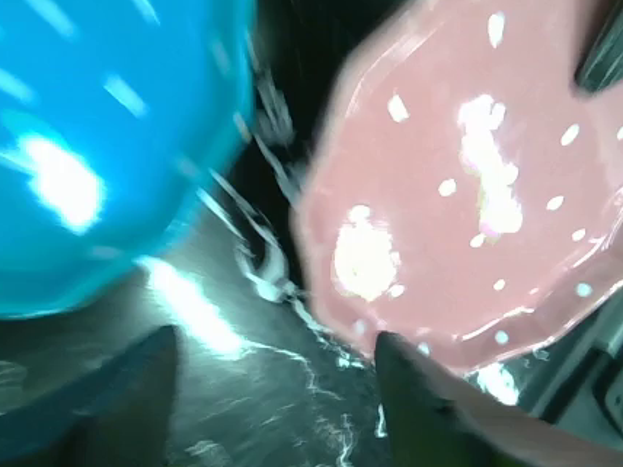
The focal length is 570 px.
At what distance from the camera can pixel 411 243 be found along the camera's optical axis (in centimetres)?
24.4

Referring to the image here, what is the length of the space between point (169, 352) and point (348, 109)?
107 millimetres

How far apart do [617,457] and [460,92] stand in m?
0.16

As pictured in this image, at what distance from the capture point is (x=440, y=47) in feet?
0.64

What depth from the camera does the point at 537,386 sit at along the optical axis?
35.8cm

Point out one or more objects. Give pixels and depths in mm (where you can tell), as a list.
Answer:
- pink plate [502,194]
- blue plate [6,106]: 187 mm

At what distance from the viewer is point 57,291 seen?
0.19m

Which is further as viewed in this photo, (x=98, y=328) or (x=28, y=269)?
(x=98, y=328)

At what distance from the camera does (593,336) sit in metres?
0.39

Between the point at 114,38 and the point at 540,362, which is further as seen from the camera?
the point at 540,362

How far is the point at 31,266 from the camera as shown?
19.1 cm

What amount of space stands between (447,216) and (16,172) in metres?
0.17

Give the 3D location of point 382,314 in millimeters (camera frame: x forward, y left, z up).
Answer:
(256, -32, -37)

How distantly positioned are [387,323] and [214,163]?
4.29 inches

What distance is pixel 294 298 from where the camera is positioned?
0.855 feet

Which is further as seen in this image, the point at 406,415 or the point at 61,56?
the point at 61,56

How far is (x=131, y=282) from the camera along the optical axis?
0.727ft

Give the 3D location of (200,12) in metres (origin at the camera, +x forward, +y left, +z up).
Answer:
(0.211, 0.041, 0.081)
